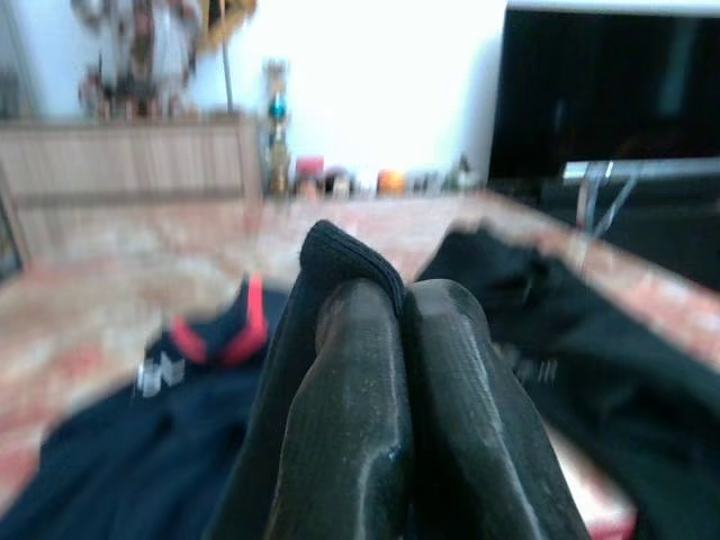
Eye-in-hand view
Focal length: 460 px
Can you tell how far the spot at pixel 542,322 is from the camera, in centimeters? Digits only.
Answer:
38.5
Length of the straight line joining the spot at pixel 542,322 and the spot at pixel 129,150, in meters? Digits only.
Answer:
1.031
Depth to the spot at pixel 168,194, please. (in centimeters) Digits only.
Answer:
111.5
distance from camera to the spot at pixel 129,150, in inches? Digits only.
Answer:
41.9
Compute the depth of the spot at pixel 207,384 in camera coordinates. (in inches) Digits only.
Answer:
11.7
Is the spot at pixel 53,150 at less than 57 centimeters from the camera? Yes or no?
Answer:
No.
